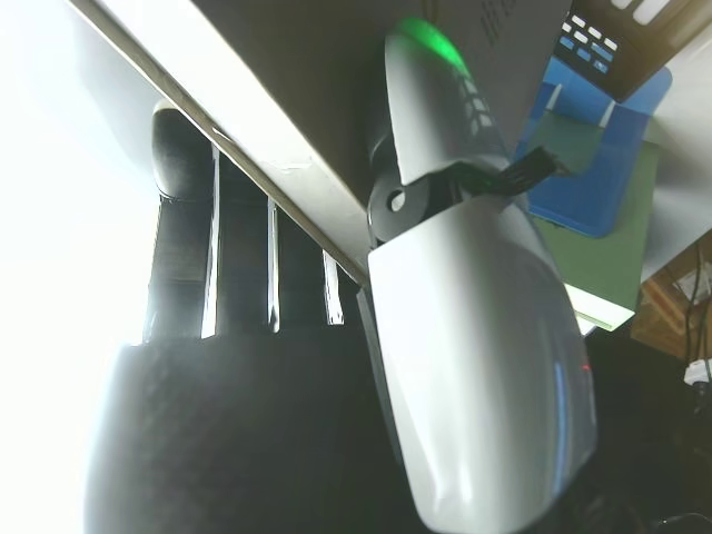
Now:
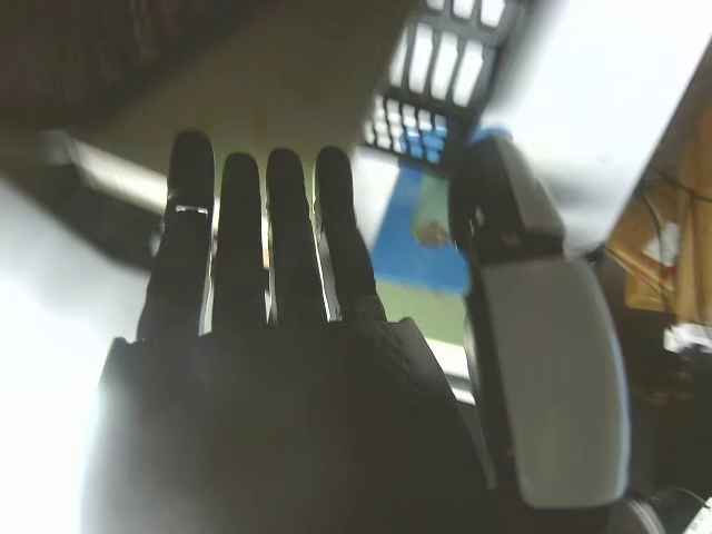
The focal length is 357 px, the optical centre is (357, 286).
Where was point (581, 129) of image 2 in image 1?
out of view
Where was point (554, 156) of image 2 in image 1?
[694, 128]
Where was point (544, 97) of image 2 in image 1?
out of view
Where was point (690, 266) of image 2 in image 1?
out of view
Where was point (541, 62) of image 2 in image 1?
out of view
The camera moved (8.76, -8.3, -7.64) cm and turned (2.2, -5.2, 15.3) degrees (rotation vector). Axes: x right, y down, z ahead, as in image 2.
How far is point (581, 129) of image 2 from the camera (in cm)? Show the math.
Same point in image 1: out of view, so can't triangulate
Depth by eye ≈ 34.1 cm
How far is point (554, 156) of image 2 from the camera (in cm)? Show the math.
Same point in image 1: (694, 128)
Lens distortion: too large to triangulate
Depth by eye ≈ 37.0 cm
